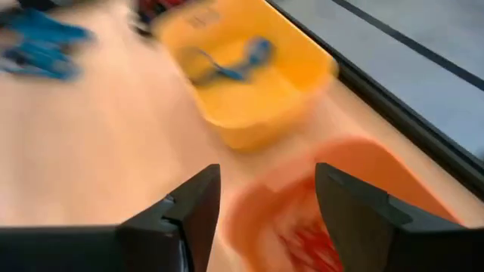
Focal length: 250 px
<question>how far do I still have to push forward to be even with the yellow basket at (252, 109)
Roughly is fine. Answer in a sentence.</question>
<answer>The fingertips would draw even with the yellow basket at (252, 109) after a forward move of 22 centimetres.</answer>
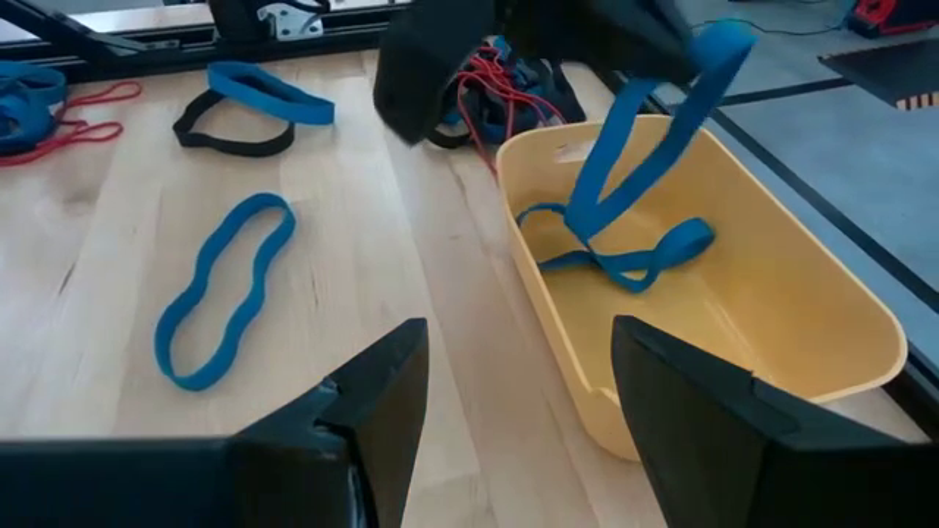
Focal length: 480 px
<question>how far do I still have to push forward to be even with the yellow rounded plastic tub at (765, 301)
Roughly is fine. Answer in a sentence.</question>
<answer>The fingertips would draw even with the yellow rounded plastic tub at (765, 301) after a forward move of 16 centimetres.</answer>
